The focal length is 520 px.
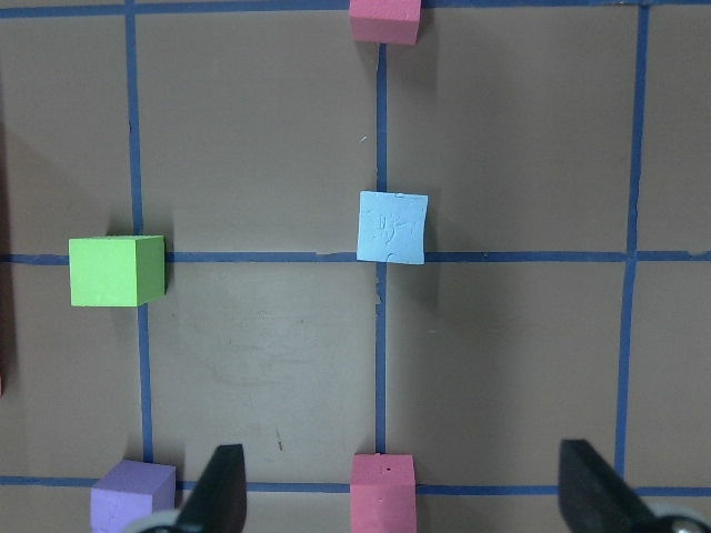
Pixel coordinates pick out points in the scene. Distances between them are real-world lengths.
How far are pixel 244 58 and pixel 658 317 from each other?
18.36 inches

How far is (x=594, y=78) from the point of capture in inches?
18.77

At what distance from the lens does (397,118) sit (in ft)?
1.600

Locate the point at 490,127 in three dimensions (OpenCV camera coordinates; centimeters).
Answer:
(11.8, -12.9, 48.6)

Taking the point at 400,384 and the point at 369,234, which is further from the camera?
the point at 400,384

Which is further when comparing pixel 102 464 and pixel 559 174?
pixel 102 464

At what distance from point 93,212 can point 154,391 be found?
0.188m

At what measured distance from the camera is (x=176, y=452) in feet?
1.750

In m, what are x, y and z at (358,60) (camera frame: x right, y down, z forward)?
(-0.006, -0.190, 0.481)

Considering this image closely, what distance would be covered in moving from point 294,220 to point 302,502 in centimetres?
29.0

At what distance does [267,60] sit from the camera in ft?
1.588

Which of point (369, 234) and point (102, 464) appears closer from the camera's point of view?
point (369, 234)

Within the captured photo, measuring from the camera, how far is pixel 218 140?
19.53 inches

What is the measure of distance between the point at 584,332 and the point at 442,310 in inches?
5.54

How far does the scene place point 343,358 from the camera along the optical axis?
518 millimetres

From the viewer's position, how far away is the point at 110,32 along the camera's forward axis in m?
0.485

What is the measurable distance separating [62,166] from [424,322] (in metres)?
0.384

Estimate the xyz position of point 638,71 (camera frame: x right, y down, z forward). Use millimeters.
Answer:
(250, -177, 474)

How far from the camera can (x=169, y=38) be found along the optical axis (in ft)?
1.588

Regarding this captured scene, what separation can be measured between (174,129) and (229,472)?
0.439m

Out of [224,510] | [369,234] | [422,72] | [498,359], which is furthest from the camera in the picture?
[498,359]

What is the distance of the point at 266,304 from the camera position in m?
0.515

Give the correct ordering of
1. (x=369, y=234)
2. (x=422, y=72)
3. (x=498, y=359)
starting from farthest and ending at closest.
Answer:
(x=498, y=359)
(x=422, y=72)
(x=369, y=234)
